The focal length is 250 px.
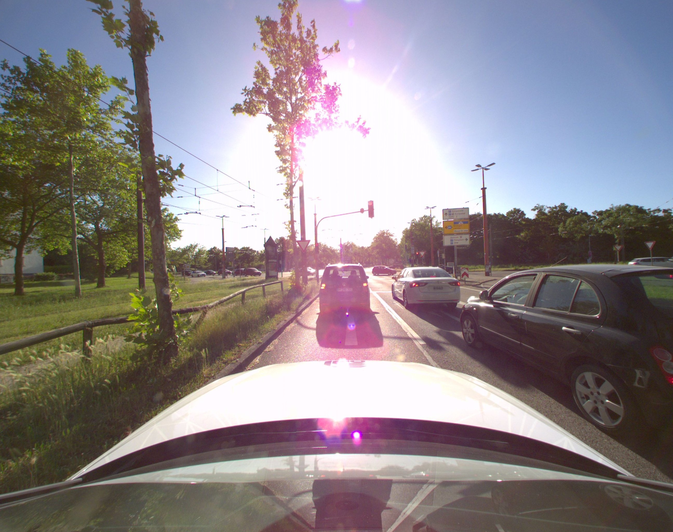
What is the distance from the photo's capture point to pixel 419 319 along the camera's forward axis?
7061 millimetres

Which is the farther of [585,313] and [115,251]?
[115,251]

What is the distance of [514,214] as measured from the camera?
65404 millimetres

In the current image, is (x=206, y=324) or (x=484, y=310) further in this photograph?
(x=206, y=324)

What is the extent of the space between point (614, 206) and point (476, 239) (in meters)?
33.2

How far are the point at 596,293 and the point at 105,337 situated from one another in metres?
8.41

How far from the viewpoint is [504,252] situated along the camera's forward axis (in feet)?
210

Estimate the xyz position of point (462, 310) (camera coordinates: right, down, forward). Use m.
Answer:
(2.42, 0.91, 5.04)

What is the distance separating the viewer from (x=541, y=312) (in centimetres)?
310

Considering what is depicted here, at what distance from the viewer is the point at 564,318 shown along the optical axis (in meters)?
2.83

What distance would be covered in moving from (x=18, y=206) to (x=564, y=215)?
9194 cm

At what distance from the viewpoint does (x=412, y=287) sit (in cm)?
843

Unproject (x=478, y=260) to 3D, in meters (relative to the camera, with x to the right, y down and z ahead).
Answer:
(36.10, -1.00, 65.98)

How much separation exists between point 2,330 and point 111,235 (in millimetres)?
32645

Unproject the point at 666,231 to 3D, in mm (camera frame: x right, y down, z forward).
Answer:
(65498, -6520, 50715)

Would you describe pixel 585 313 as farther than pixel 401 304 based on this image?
No

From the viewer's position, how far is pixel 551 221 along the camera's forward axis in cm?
6395

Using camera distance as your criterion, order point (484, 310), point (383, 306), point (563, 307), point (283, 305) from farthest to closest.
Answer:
point (383, 306), point (283, 305), point (484, 310), point (563, 307)

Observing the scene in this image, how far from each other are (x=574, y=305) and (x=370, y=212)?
14509mm

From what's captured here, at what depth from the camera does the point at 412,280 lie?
8456mm

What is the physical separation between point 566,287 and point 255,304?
7.86m

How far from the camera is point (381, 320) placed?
7.09 m

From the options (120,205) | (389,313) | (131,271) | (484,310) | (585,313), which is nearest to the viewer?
(585,313)
